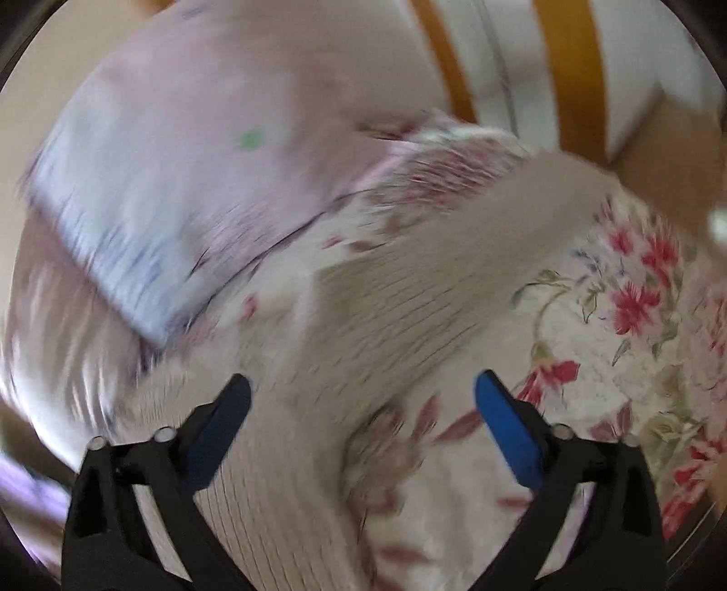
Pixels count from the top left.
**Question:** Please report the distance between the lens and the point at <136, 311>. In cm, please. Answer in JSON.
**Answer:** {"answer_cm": 28.6}

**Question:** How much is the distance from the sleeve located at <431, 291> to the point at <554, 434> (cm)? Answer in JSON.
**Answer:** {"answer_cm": 15.8}

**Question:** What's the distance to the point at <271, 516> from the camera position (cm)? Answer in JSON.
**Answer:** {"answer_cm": 14.8}

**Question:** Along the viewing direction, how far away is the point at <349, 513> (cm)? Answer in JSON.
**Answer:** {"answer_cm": 13.9}

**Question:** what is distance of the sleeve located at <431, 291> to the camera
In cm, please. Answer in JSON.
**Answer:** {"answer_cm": 21.3}

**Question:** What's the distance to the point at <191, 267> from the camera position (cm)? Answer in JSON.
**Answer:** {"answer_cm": 28.7}

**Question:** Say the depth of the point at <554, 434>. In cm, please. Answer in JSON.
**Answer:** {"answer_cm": 6.0}

